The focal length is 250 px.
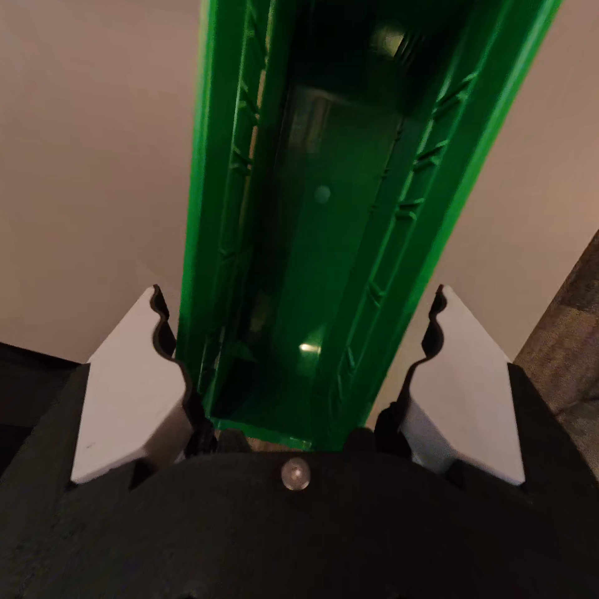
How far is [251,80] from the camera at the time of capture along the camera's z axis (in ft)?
0.390

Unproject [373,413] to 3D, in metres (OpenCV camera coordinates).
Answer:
(0.102, 0.157, 0.346)

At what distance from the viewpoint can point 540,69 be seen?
0.226 metres

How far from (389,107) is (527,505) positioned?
0.209 meters

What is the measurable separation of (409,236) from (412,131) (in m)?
0.074

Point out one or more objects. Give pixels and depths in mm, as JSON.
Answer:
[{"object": "long narrow green bin", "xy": [324, 210], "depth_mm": 193}]

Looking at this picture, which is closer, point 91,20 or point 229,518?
point 229,518

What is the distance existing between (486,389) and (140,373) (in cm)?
10.0

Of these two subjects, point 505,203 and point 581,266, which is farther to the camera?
point 581,266

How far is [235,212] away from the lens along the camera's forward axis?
14.2 centimetres

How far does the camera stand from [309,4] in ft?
0.459

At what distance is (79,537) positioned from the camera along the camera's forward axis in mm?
44

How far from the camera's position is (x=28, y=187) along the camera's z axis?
0.277 metres

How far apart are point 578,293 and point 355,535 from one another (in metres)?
1.401

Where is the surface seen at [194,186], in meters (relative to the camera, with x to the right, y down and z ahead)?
(-0.044, -0.048, 0.106)

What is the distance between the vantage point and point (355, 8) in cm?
13.6

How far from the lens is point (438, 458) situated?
0.200 ft

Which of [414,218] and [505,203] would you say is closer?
[414,218]
